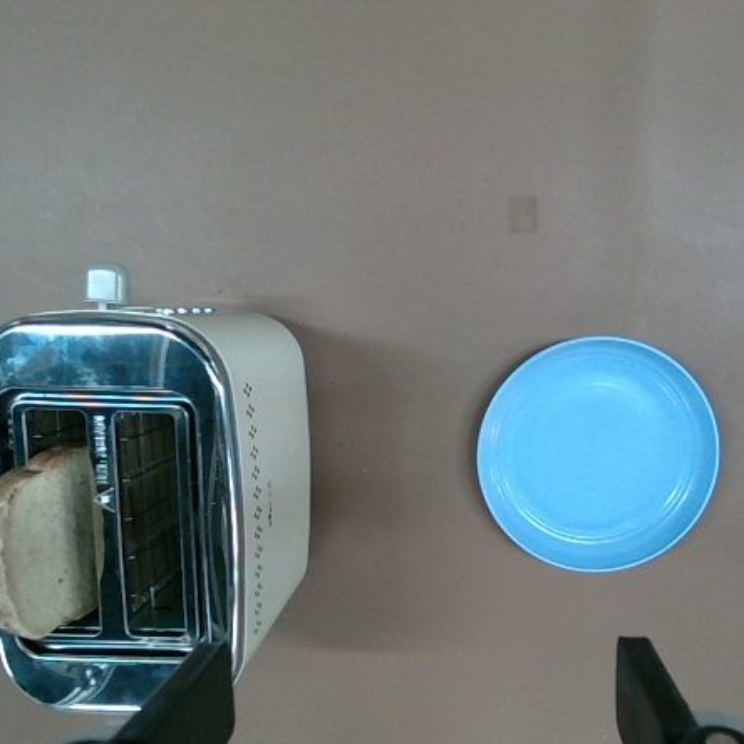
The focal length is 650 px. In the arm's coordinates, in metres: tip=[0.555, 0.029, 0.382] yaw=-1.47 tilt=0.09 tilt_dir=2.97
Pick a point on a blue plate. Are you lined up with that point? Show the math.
Blue plate: pixel (600, 451)
Going straight down, the gripper lands at: (468, 403)
Offset right in the picture ≈ 0.110 m
Offset up in the picture ≈ -0.041 m
Picture right, in the arm's axes = (cos(yaw), sin(yaw)) = (cos(-1.47), sin(-1.47)) = (0.101, -0.995)
Picture up, in the arm's axes = (-sin(yaw), cos(yaw)) = (0.995, 0.101)
Move = offset right · picture right + offset up · picture up = 0.110 · (0.101, -0.995) + (-0.041) · (0.995, 0.101) = (-0.030, -0.114) m
Goal = tip + move = (0.555, 0.029) + (-0.030, -0.114) = (0.525, -0.085) m
Length of the move = √((-0.030)² + (-0.114)²) = 0.118 m
Lined up (within 0.02 m)? 0.118 ≥ 0.02, so no
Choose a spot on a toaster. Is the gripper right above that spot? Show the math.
Toaster: pixel (183, 401)
Going straight down, the gripper lands at: (468, 403)
Offset right in the picture ≈ -0.155 m
Offset up in the picture ≈ 0.034 m
Picture right, in the arm's axes = (cos(yaw), sin(yaw)) = (cos(-1.47), sin(-1.47)) = (0.101, -0.995)
Picture up, in the arm's axes = (-sin(yaw), cos(yaw)) = (0.995, 0.101)
Move = offset right · picture right + offset up · picture up = -0.155 · (0.101, -0.995) + 0.034 · (0.995, 0.101) = (0.018, 0.158) m
Goal = tip + move = (0.555, 0.029) + (0.018, 0.158) = (0.573, 0.187) m
Length of the move = √(0.018² + 0.158²) = 0.159 m
Lined up (within 0.02 m)? 0.159 ≥ 0.02, so no
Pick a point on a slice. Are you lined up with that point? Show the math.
Slice: pixel (37, 532)
Going straight down, the gripper lands at: (468, 403)
Offset right in the picture ≈ -0.237 m
Offset up in the picture ≈ -0.035 m
Picture right, in the arm's axes = (cos(yaw), sin(yaw)) = (cos(-1.47), sin(-1.47)) = (0.101, -0.995)
Picture up, in the arm's axes = (-sin(yaw), cos(yaw)) = (0.995, 0.101)
Move = offset right · picture right + offset up · picture up = -0.237 · (0.101, -0.995) + (-0.035) · (0.995, 0.101) = (-0.059, 0.232) m
Goal = tip + move = (0.555, 0.029) + (-0.059, 0.232) = (0.496, 0.261) m
Length of the move = √((-0.059)² + 0.232²) = 0.239 m
Lined up (within 0.02 m)? 0.239 ≥ 0.02, so no
